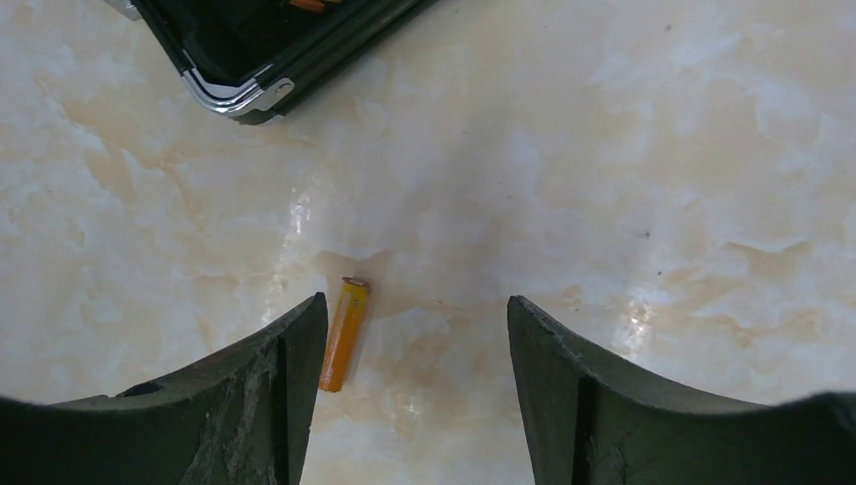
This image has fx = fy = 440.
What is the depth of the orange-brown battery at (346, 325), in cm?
16.7
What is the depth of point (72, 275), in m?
0.181
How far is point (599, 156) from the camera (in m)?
0.157
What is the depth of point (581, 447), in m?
0.080
